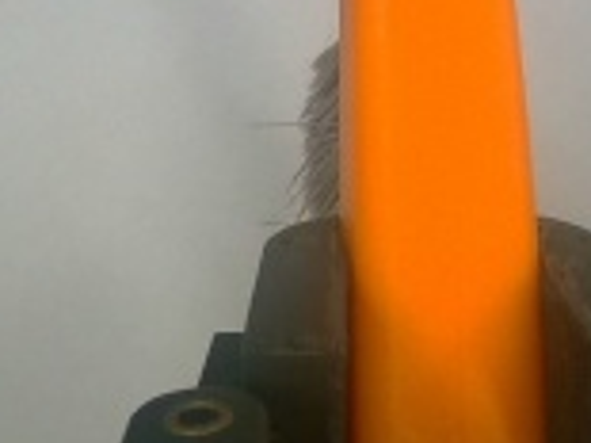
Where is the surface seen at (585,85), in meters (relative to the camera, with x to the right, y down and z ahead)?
(0.081, -0.038, 0.228)

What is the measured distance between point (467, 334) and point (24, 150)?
18.8 cm

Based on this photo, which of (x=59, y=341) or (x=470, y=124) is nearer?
(x=470, y=124)

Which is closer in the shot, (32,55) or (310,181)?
(310,181)

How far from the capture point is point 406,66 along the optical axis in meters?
0.09

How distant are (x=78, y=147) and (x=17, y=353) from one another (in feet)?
0.20

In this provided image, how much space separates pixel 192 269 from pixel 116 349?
2.8cm

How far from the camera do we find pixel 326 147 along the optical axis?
229 mm

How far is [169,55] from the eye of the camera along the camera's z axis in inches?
9.83

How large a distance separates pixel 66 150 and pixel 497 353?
0.599ft

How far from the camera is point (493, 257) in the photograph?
81 millimetres

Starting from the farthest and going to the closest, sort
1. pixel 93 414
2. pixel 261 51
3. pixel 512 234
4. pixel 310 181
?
pixel 261 51 → pixel 310 181 → pixel 93 414 → pixel 512 234

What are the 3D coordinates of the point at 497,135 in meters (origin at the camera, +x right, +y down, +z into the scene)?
(0.021, -0.009, 0.084)

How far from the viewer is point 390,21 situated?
0.289ft

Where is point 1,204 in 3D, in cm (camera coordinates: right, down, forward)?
(-7.9, -0.4, 23.4)

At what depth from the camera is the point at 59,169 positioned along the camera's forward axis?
0.24m

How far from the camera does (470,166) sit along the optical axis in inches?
3.25

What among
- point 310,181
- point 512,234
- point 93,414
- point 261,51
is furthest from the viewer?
point 261,51

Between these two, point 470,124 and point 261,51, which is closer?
point 470,124

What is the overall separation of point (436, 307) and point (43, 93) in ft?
0.64

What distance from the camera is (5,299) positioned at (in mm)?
222

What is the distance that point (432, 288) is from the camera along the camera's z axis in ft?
0.26
